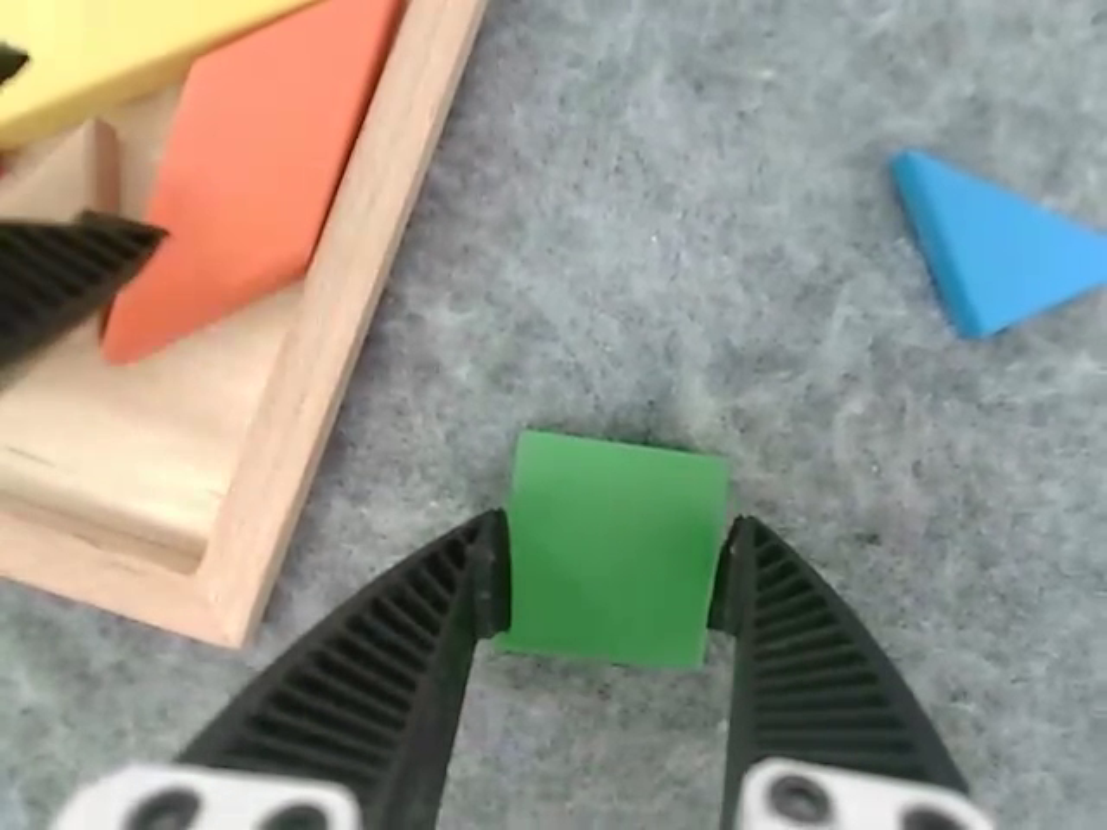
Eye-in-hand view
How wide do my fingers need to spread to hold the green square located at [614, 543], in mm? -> about 34 millimeters
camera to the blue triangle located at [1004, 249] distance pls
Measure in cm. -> about 13.6 centimeters
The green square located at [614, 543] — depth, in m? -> about 0.129 meters
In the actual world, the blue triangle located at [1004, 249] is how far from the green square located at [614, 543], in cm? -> about 8.4 centimeters
